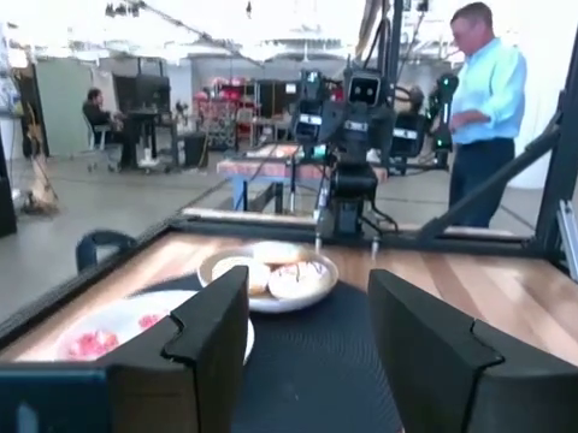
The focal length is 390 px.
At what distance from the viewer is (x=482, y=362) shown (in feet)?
0.193

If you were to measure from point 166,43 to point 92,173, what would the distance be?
2.013m

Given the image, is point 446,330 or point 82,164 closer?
point 446,330

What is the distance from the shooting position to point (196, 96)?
487.5 centimetres

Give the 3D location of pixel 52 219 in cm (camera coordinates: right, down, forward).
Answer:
(-227.3, 2.9, 367.8)

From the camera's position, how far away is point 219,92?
483.9cm

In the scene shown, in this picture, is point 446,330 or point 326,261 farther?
point 326,261

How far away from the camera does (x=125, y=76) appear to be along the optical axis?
15.534 ft

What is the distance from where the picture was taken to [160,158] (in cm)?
506.8

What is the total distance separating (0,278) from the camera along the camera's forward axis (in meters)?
2.511

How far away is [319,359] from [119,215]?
3615 mm

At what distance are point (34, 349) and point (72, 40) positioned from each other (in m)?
5.130

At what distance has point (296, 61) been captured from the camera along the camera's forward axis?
460.4 cm

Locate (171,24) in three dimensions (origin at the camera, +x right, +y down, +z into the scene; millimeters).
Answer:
(-1365, -2231, 4499)

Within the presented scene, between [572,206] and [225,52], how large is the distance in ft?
15.482

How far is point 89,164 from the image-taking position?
5.289m

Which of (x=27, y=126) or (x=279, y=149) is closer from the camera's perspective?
(x=279, y=149)

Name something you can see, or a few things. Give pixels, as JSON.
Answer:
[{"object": "person", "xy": [484, 96]}]
